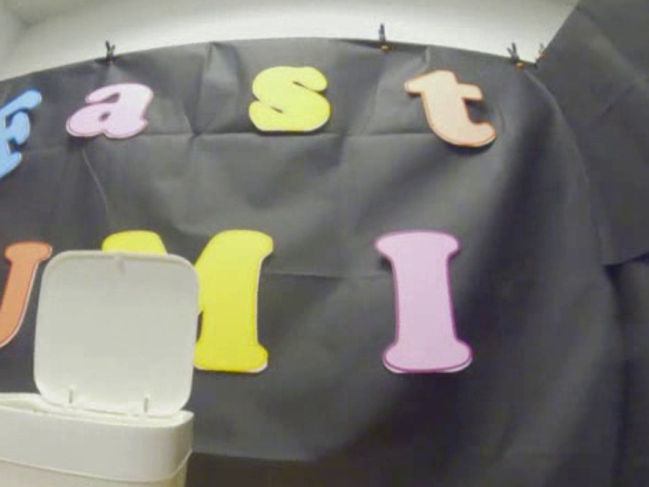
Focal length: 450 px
Quick one: depth of the surface at 406,36? Answer: ~116.1 centimeters
Judging by depth only, is the surface at 41,351 nearer to the viewer than the surface at 443,379? (Y/N) Answer: Y
Distance of the surface at 429,442 from the lens? Answer: ~69.0 centimeters
